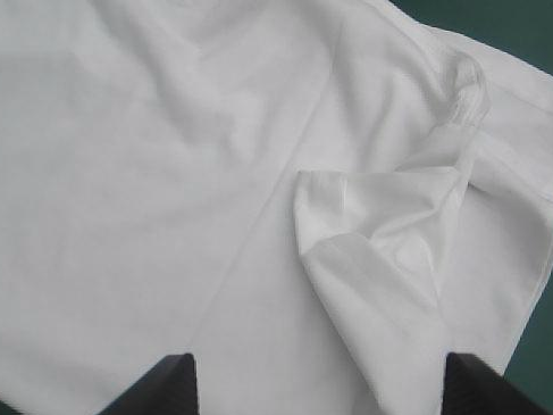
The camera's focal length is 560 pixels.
the T-shirt located at (302,193) L-R distance from jaws = left by 6 mm
depth to the T-shirt located at (302,193) = 330 mm
